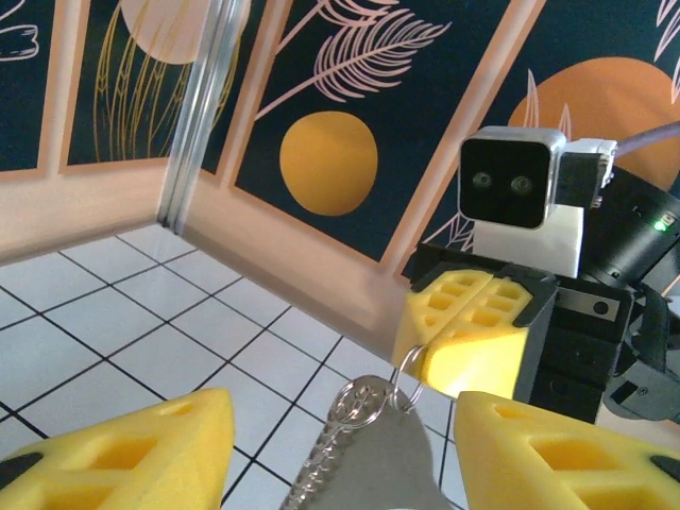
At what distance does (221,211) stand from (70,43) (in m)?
0.369

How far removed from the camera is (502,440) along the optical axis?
6.9cm

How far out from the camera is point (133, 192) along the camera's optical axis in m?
0.730

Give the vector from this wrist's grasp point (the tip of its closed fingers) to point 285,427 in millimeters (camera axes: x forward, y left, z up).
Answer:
(392, 63, -163)

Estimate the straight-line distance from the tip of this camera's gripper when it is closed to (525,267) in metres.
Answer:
0.135

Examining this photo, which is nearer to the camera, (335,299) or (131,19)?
(131,19)

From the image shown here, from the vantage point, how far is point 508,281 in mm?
182

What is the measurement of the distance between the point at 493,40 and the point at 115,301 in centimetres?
63.2

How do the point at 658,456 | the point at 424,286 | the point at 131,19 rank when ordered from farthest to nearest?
1. the point at 131,19
2. the point at 424,286
3. the point at 658,456

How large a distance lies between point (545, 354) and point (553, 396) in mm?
19

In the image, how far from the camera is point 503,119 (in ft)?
2.015

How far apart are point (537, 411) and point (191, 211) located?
2.738ft

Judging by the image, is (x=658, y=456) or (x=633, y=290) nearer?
(x=658, y=456)

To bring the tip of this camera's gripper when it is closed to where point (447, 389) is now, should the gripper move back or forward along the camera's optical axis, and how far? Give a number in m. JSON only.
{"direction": "forward", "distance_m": 0.052}

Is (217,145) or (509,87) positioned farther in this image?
(217,145)

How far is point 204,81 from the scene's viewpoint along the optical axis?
2.381 ft

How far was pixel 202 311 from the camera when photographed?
605mm

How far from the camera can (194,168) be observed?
2.609 ft

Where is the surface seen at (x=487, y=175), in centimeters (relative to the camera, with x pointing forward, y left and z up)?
(19.7, -7.0, 3.8)

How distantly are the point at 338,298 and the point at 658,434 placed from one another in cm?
55.7

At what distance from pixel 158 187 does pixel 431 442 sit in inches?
25.22

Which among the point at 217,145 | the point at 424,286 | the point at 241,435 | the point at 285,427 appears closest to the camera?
the point at 424,286

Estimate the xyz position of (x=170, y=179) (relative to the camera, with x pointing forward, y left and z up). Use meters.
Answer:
(0.794, 0.317, 0.148)

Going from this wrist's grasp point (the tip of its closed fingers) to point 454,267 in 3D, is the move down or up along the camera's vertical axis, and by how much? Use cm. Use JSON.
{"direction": "up", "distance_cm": 3.0}

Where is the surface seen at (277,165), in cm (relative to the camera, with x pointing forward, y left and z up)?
(75.1, 10.7, 16.5)

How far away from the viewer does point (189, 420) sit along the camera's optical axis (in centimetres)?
7.5

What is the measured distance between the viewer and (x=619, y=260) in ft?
0.786
